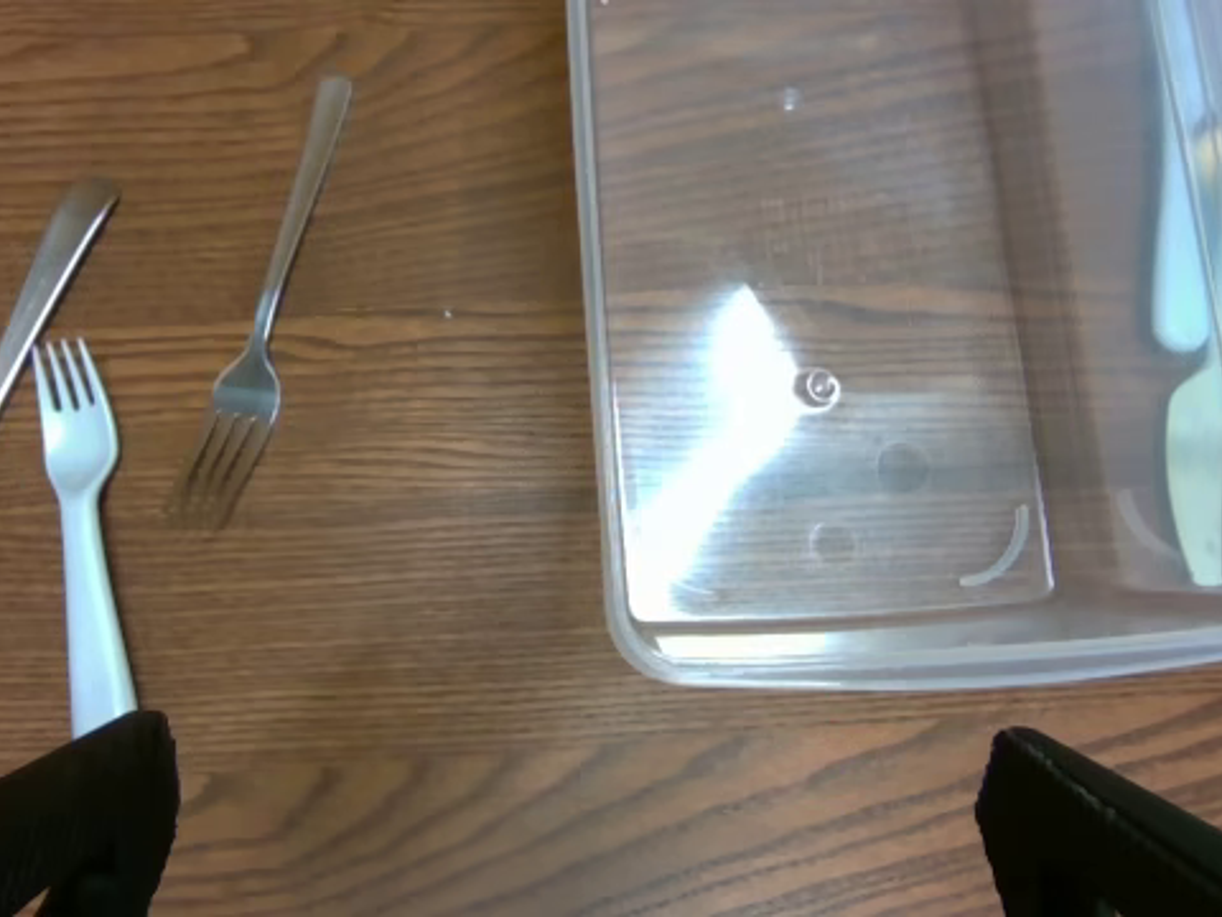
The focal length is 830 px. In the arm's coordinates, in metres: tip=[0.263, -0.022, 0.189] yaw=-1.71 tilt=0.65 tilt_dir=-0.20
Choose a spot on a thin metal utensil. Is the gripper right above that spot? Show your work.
Thin metal utensil: pixel (238, 424)
Spot straight below the gripper: (553, 668)
Gap right in the image ≈ -0.116 m
Gap up in the image ≈ 0.085 m
Image right, in the arm's axes = (cos(yaw), sin(yaw)) = (cos(-1.71), sin(-1.71)) = (-0.139, -0.990)
Image up, in the arm's axes = (-sin(yaw), cos(yaw)) = (0.990, -0.139)
Move = gap right * image right + gap up * image up = -0.116 * (-0.139, -0.990) + 0.085 * (0.990, -0.139) = (0.100, 0.103) m
New position = tip + move = (0.263, -0.022) + (0.100, 0.103) = (0.363, 0.081) m
Length of the move = sqrt(0.100^2 + 0.103^2) = 0.144 m
Lined up (within 0.02 m)? 0.144 >= 0.02, so no
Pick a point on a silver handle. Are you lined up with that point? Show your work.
Silver handle: pixel (90, 199)
Spot straight below the gripper: (553, 668)
Gap right in the image ≈ -0.179 m
Gap up in the image ≈ 0.171 m
Image right, in the arm's axes = (cos(yaw), sin(yaw)) = (cos(-1.71), sin(-1.71)) = (-0.139, -0.990)
Image up, in the arm's axes = (-sin(yaw), cos(yaw)) = (0.990, -0.139)
Move = gap right * image right + gap up * image up = -0.179 * (-0.139, -0.990) + 0.171 * (0.990, -0.139) = (0.194, 0.153) m
New position = tip + move = (0.263, -0.022) + (0.194, 0.153) = (0.457, 0.131) m
Length of the move = sqrt(0.194^2 + 0.153^2) = 0.247 m
Lined up (within 0.02 m)? 0.247 >= 0.02, so no
